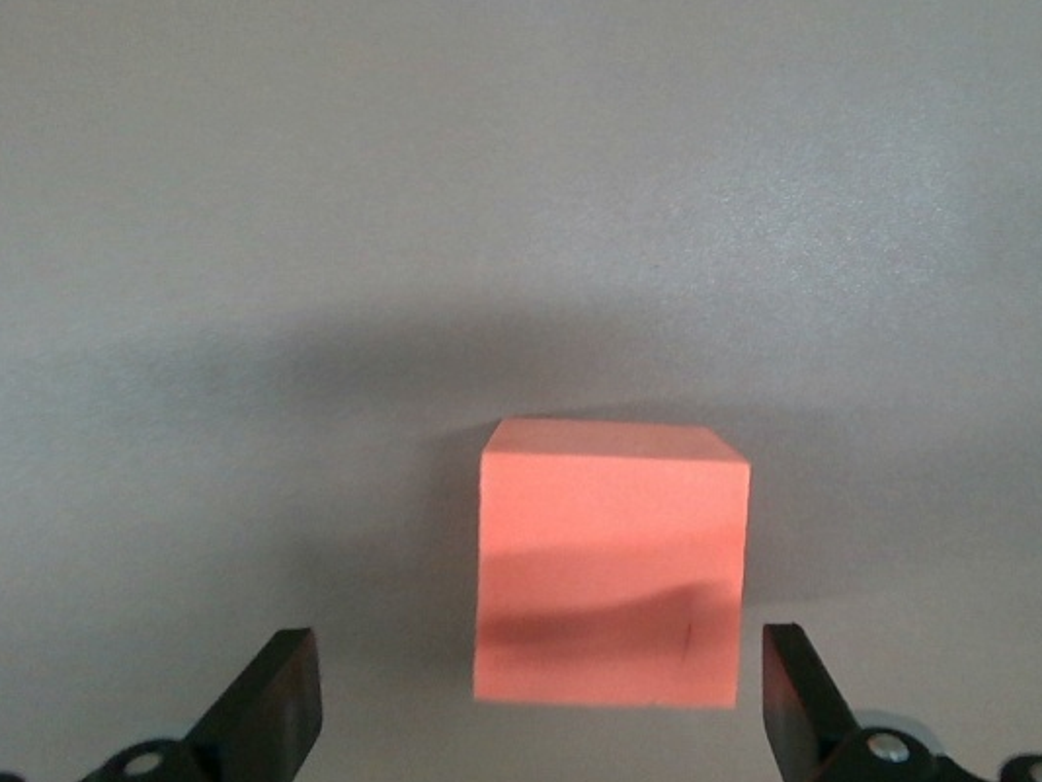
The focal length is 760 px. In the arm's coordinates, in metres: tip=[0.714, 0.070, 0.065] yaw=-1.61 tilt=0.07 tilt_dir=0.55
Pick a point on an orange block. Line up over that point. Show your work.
Orange block: pixel (613, 564)
Going straight down, the gripper lands at: (547, 613)
Error right in the image: about 0.016 m
Error up in the image: about 0.012 m
Image right, in the arm's axes = (cos(yaw), sin(yaw)) = (cos(-1.61), sin(-1.61)) = (-0.039, -0.999)
Image up, in the arm's axes = (-sin(yaw), cos(yaw)) = (0.999, -0.039)
Move = error right * image right + error up * image up = 0.016 * (-0.039, -0.999) + 0.012 * (0.999, -0.039) = (0.011, -0.016) m
New position = tip + move = (0.714, 0.070) + (0.011, -0.016) = (0.725, 0.054) m
Length of the move = sqrt(0.011^2 + (-0.016)^2) = 0.019 m
Lined up already (within 0.02 m)? 0.019 < 0.02, so yes
